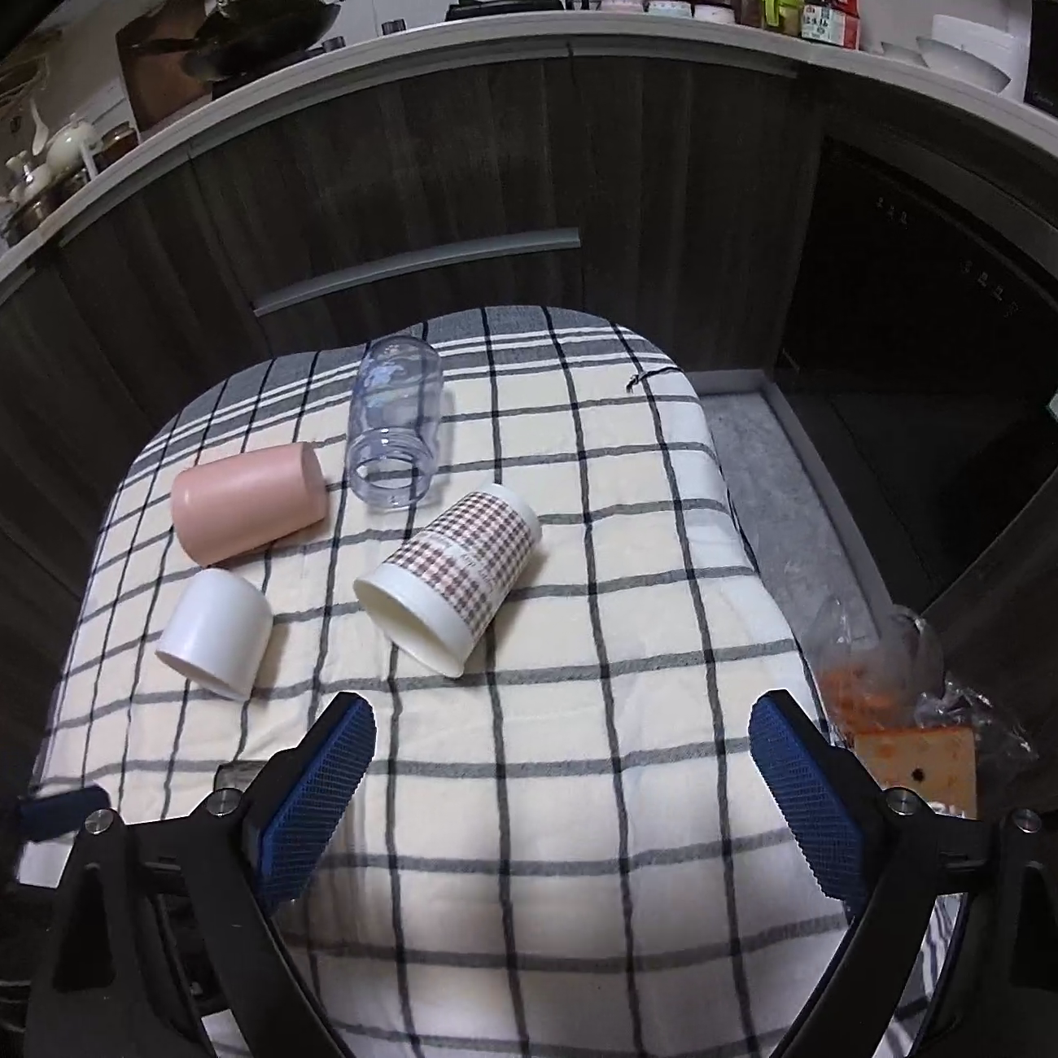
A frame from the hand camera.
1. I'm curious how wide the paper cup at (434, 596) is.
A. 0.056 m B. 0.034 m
A
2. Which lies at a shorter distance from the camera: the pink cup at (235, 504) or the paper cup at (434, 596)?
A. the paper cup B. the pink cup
A
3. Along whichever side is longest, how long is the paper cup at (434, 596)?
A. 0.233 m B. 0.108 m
B
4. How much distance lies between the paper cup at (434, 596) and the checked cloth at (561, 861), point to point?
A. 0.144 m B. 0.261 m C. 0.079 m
A
